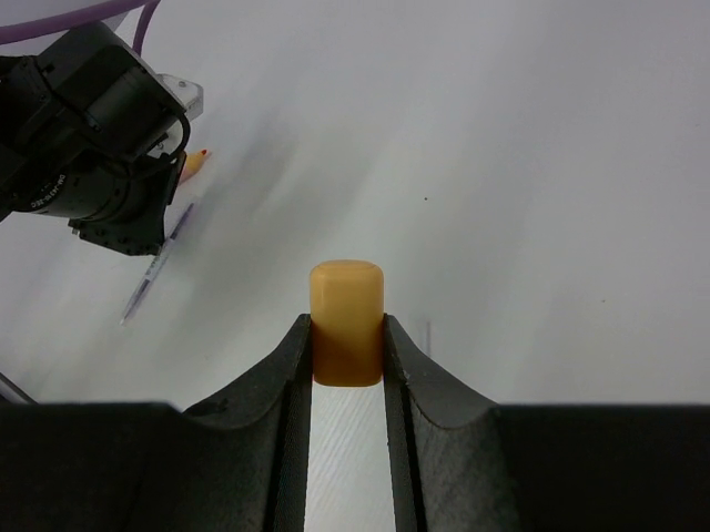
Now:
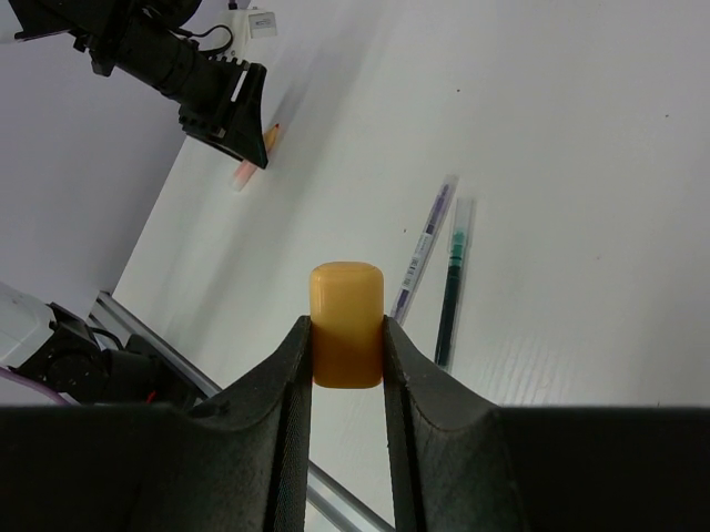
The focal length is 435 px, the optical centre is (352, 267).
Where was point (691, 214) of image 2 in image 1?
[613, 395]
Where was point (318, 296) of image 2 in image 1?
moved
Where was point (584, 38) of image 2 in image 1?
[544, 199]
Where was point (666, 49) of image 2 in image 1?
[606, 241]
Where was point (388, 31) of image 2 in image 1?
[353, 99]
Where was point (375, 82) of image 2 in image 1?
[334, 152]
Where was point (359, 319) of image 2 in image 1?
moved
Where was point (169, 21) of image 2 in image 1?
moved
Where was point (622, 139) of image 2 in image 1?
[568, 310]
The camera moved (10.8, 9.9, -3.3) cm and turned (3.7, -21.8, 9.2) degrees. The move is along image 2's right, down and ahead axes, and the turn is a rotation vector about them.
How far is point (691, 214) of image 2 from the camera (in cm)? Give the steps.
In image 1: (613, 395)
Lens distortion: small
Corrected for the turn = (613, 395) rotated by (-3.7, 21.8, -9.2) degrees = (970, 409)
Parallax in x = 970 - 691 = 279 px
Pixels from centre = 970 - 352 = 618 px
Depth = (focal length * move right - pixels from centre * move ahead) / parallax = (435 * 10.8 - 618 * (-3.3)) / 279 = (4698 - (-2039.4)) / 279 = 6737.4 / 279 = 24.1 cm
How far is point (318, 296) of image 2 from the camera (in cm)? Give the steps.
In image 1: it moved, so can't triangulate
Depth ≈ 13.4 cm
